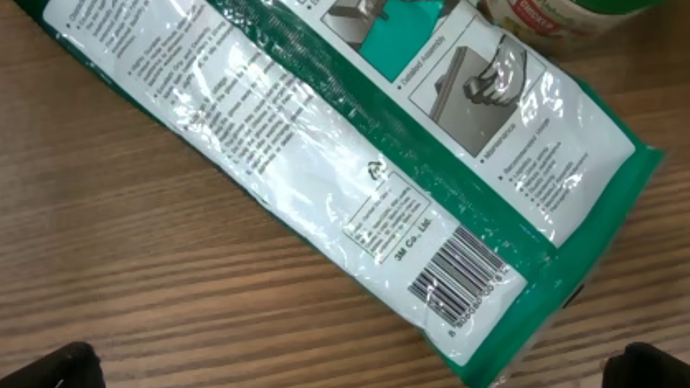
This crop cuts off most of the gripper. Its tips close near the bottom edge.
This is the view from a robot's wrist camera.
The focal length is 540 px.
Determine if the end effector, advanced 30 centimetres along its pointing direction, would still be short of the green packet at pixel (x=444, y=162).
no
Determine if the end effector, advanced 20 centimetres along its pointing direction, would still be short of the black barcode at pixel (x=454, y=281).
no
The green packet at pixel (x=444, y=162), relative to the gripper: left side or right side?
right
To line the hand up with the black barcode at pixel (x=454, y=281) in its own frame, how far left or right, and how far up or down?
right: 4.0 centimetres, down: 6.8 centimetres
